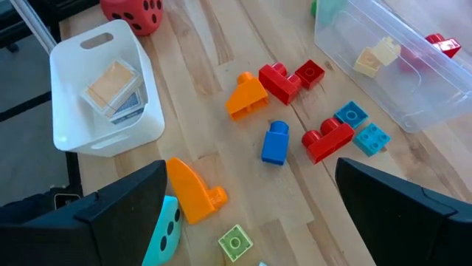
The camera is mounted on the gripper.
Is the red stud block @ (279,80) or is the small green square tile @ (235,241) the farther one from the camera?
The red stud block is further away.
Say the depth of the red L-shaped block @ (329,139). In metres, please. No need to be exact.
About 0.32 metres.
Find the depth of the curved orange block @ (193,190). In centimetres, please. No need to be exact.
Depth: 33 centimetres.
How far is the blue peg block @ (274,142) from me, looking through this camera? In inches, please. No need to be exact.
Roughly 13 inches.
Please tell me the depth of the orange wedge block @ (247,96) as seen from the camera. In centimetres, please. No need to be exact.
36 centimetres.
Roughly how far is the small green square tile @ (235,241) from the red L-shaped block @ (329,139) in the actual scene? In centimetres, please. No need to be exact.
Just about 18 centimetres.
